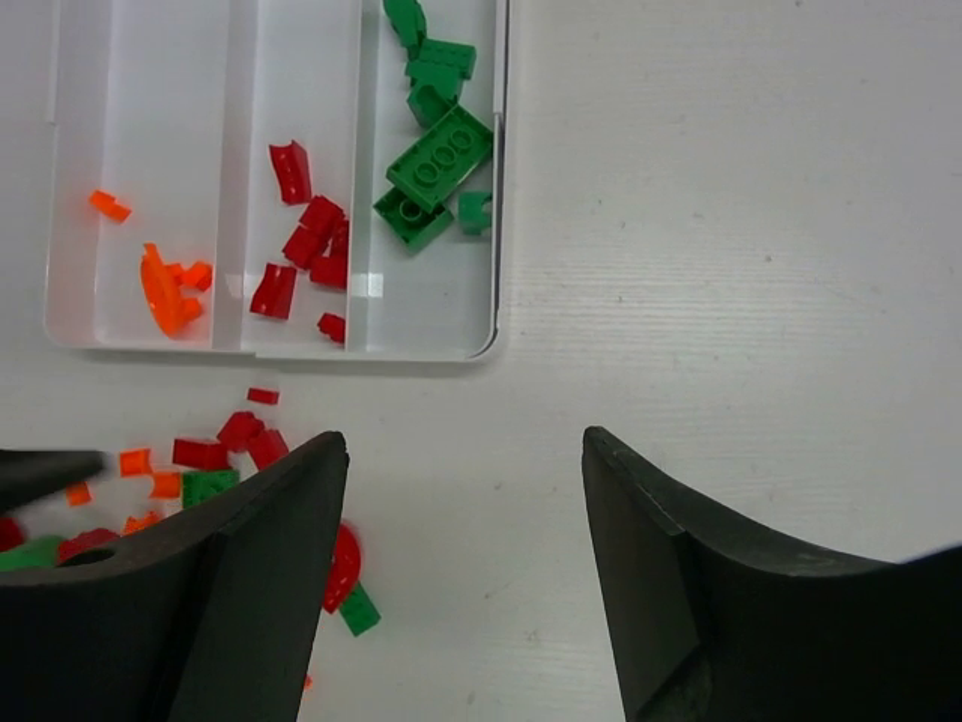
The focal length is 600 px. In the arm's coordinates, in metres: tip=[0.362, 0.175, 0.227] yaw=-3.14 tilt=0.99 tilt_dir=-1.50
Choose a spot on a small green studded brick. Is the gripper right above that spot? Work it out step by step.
Small green studded brick: at (358, 609)
Spot straight below the gripper: (513, 437)
Offset right in the image ~ -0.091 m
Offset up in the image ~ -0.099 m
Image right, in the arm's axes = (cos(yaw), sin(yaw)) = (cos(-3.14), sin(-3.14)) = (-1.000, -0.002)
Image up, in the arm's axes = (-sin(yaw), cos(yaw)) = (0.002, -1.000)
Move = offset right * image right + offset up * image up = -0.091 * (-1.000, -0.002) + (-0.099) * (0.002, -1.000) = (0.091, 0.099) m
Target = tip + move = (0.362, 0.175) + (0.091, 0.099) = (0.453, 0.274) m
Length of the move = sqrt(0.091**2 + 0.099**2) = 0.134 m
Lined up (within 0.02 m)? 0.134 >= 0.02, so no
